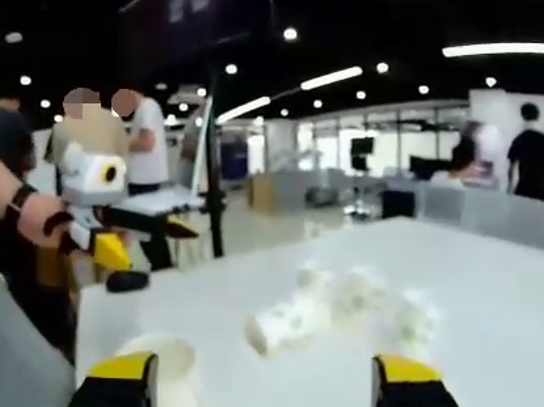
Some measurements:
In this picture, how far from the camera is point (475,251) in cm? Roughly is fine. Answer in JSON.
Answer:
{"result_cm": 65}
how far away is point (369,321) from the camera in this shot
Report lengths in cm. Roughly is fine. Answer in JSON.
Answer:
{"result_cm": 31}
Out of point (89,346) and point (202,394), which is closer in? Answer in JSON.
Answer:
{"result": "point (202,394)"}
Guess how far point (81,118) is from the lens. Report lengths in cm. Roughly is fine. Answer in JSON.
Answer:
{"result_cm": 117}
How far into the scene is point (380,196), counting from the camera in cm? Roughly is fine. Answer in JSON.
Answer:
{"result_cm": 444}
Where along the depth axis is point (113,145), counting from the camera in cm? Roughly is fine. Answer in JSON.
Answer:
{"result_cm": 136}
